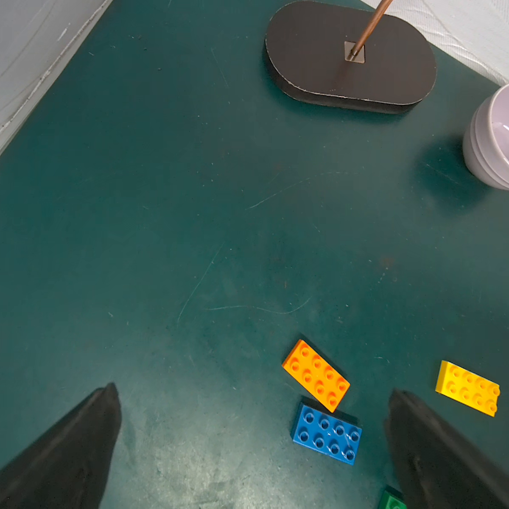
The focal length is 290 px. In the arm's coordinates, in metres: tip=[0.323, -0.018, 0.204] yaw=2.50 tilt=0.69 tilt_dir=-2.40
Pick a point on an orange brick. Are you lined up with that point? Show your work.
Orange brick: at (305, 364)
Where the gripper would land if lowered vertically: (226, 346)
Gap right in the picture ≈ 0.080 m
Gap up in the picture ≈ -0.018 m
Picture right, in the arm's axes = (cos(yaw), sin(yaw)) = (cos(2.50), sin(2.50)) = (-0.801, 0.598)
Picture up, in the arm's axes = (-sin(yaw), cos(yaw)) = (-0.598, -0.801)
Move = gap right × picture right + gap up × picture up = 0.080 × (-0.801, 0.598) + (-0.018) × (-0.598, -0.801) = (-0.053, 0.062) m
Goal = tip + move = (0.323, -0.018) + (-0.053, 0.062) = (0.270, 0.044) m
Length of the move = √((-0.053)² + 0.062²) = 0.082 m
Lined up (within 0.02 m)? 0.082 ≥ 0.02, so no
